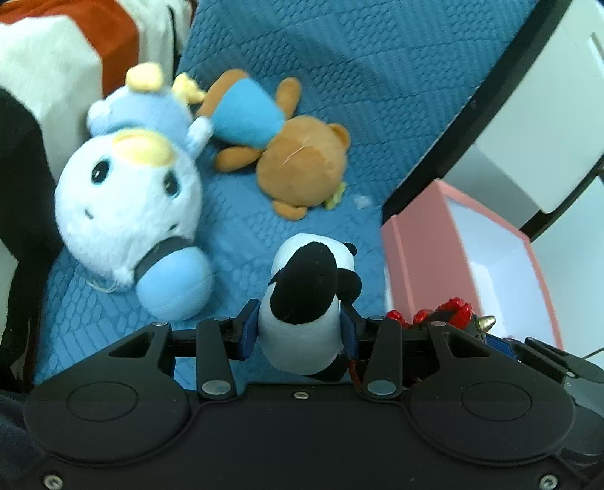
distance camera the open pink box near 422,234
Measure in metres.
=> The camera sees the open pink box near 422,234 at a depth of 0.343 metres.
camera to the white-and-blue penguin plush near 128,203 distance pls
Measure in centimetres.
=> From the viewpoint of this photo, the white-and-blue penguin plush near 128,203 is 16.1 centimetres away.
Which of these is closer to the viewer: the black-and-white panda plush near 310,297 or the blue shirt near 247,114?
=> In the comparison between the black-and-white panda plush near 310,297 and the blue shirt near 247,114, the closer to the camera is the black-and-white panda plush.
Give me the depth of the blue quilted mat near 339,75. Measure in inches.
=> The blue quilted mat near 339,75 is at a depth of 12.3 inches.
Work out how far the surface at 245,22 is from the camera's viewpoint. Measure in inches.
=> Along the camera's viewing axis, the surface at 245,22 is 10.1 inches out.
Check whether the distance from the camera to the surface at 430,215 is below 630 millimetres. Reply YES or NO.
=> YES
